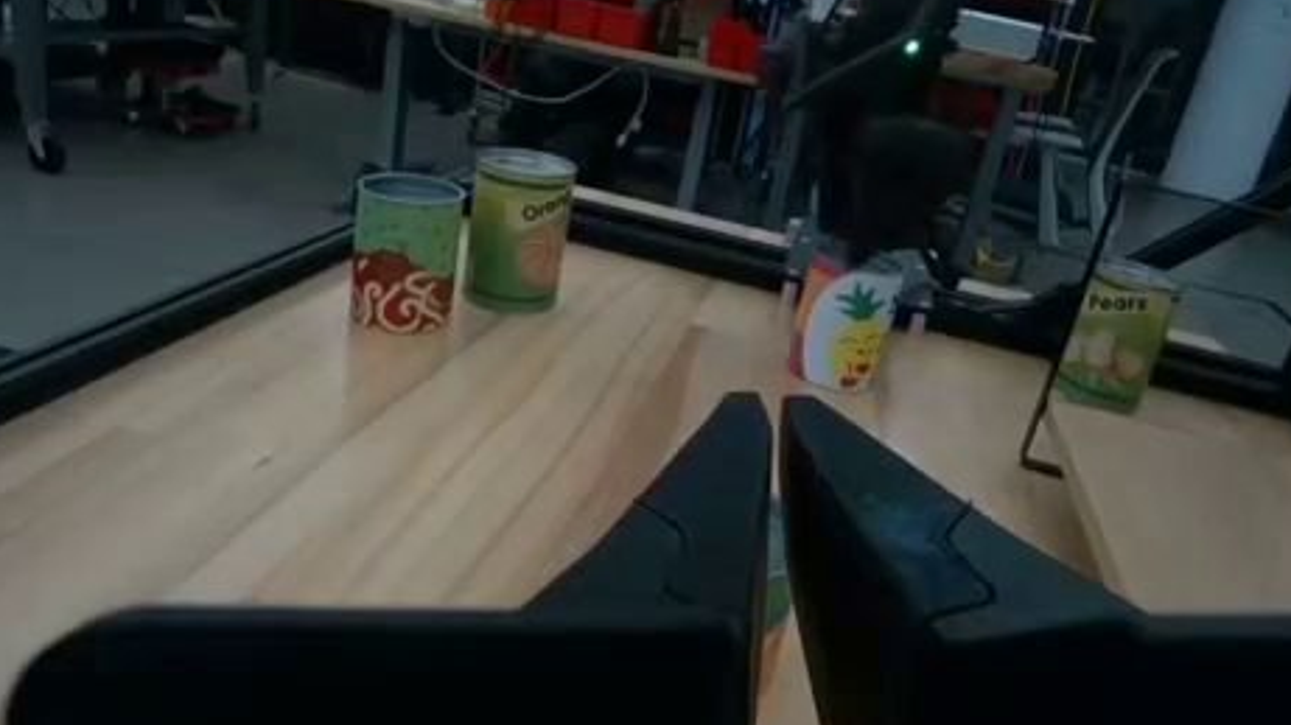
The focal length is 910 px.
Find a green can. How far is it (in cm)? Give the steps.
Position in the image: (522, 197)
Endpoints: (510, 312), (528, 151)
Span in pixels = sqrt((528 - 510)**2 + (312 - 151)**2) = 162 px
True span ~ 11.2 cm
Depth = focal length * true span / span in pixels = 910 * 11.2 / 162 = 62.9 cm
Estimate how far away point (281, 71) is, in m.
5.317
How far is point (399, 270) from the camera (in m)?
0.552
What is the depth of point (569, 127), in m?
3.529
